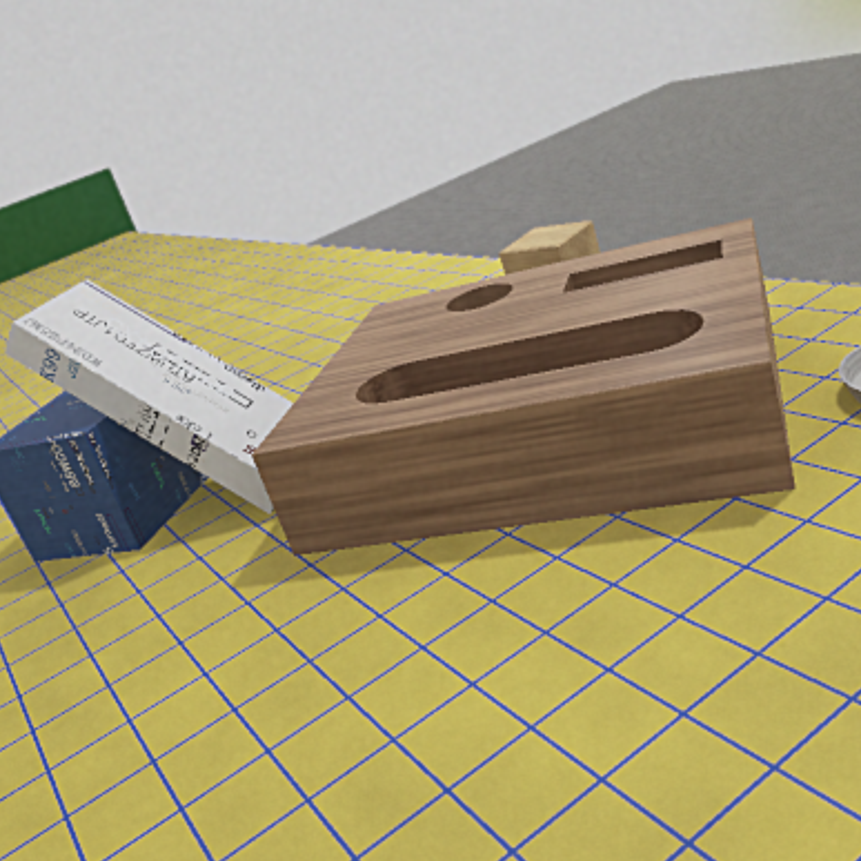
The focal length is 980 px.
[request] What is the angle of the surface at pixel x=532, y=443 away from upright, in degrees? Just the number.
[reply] 0
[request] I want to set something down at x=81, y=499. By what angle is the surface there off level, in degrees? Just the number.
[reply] 90
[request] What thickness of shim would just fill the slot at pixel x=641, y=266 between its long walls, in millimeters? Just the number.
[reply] 26
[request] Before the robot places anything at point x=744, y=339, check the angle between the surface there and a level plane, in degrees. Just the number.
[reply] 0
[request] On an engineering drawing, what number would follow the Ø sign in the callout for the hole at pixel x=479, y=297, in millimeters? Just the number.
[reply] 34
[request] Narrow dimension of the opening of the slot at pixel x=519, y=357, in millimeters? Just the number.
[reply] 40
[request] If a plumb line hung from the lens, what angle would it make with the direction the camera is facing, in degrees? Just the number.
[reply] 67
